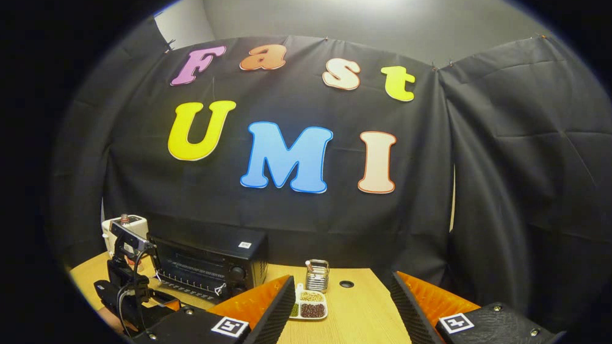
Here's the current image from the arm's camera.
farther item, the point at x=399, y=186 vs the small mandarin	no small mandarin in view
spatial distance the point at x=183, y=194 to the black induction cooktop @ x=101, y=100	no black induction cooktop visible
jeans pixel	not visible
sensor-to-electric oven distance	40 cm
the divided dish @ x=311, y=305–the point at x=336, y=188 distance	48 cm
